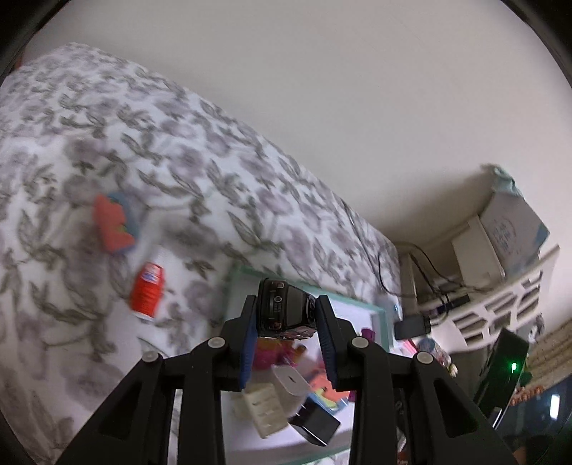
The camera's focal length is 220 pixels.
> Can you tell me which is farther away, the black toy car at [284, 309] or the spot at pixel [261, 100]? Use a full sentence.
Seen from the camera, of the black toy car at [284, 309] and the spot at pixel [261, 100] the further one is the spot at pixel [261, 100].
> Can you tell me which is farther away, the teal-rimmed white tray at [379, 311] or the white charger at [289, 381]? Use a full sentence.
Seen from the camera, of the teal-rimmed white tray at [379, 311] and the white charger at [289, 381] the further one is the teal-rimmed white tray.
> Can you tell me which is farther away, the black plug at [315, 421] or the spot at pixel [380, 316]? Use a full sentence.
Seen from the camera, of the black plug at [315, 421] and the spot at pixel [380, 316] the further one is the spot at pixel [380, 316].
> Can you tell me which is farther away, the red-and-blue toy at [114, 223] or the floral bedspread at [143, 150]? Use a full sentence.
Seen from the camera, of the red-and-blue toy at [114, 223] and the floral bedspread at [143, 150] the further one is the floral bedspread.
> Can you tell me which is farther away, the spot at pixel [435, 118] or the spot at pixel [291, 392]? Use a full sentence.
Seen from the camera, of the spot at pixel [435, 118] and the spot at pixel [291, 392] the further one is the spot at pixel [435, 118].
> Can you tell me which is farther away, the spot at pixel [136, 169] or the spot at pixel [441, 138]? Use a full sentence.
Seen from the camera, of the spot at pixel [136, 169] and the spot at pixel [441, 138] the further one is the spot at pixel [441, 138].
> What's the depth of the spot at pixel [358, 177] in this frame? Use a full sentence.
Along the camera's viewing axis, the spot at pixel [358, 177] is 477 millimeters out.
